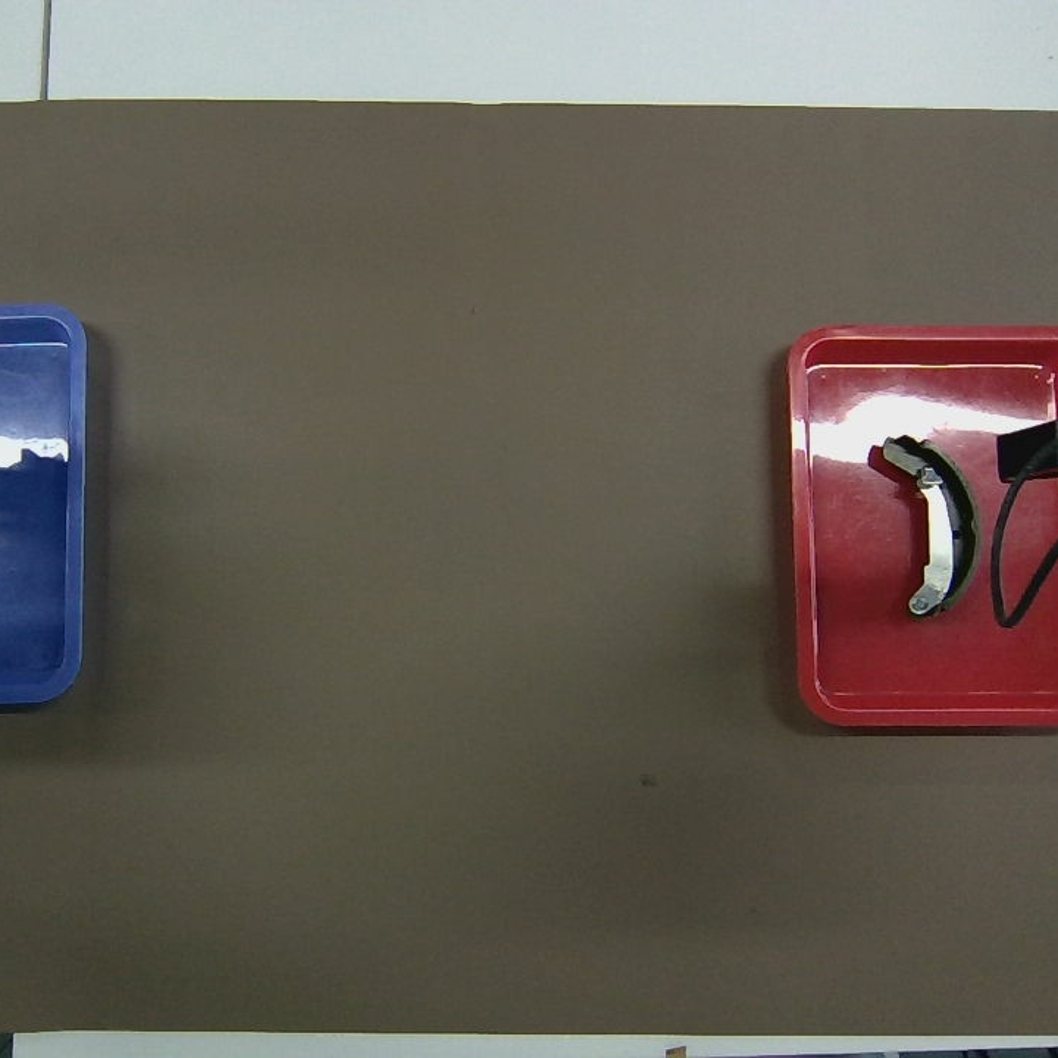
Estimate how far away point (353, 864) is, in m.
0.825
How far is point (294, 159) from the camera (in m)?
0.893
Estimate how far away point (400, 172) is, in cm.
89.3
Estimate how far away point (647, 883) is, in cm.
82.0
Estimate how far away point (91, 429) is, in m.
0.844
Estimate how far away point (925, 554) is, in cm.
84.3
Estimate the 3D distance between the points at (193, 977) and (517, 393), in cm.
55.4
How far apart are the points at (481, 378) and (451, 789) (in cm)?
35.2
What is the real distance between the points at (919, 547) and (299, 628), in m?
0.527
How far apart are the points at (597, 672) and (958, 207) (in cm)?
52.0
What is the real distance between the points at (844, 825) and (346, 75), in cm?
78.1
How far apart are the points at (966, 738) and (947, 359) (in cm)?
32.2
